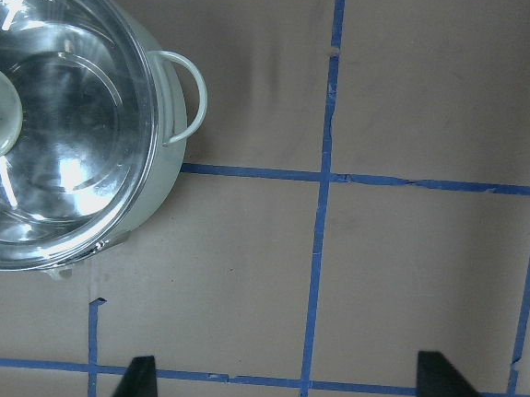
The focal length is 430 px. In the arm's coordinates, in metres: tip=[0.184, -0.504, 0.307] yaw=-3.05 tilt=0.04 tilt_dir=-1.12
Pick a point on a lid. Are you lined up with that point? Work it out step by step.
Lid: at (53, 87)
Spot straight below the gripper: (268, 242)
Gap right in the image ≈ -0.173 m
Gap up in the image ≈ 0.146 m
Image right, in the arm's axes = (cos(yaw), sin(yaw)) = (cos(-3.05), sin(-3.05)) = (-0.996, -0.091)
Image up, in the arm's axes = (-sin(yaw), cos(yaw)) = (0.091, -0.996)
Move = gap right × image right + gap up × image up = -0.173 × (-0.996, -0.091) + 0.146 × (0.091, -0.996) = (0.186, -0.130) m
Goal = tip + move = (0.184, -0.504) + (0.186, -0.130) = (0.370, -0.634) m
Length of the move = √(0.186² + (-0.130)²) = 0.227 m
Lined up (within 0.02 m)? 0.227 ≥ 0.02, so no
